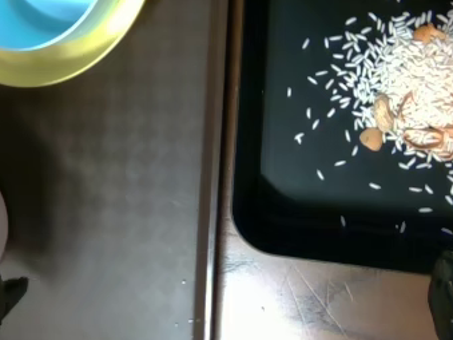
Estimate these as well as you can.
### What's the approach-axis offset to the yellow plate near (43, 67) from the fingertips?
Approximately 216 millimetres.

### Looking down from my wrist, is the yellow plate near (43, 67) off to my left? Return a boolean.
True

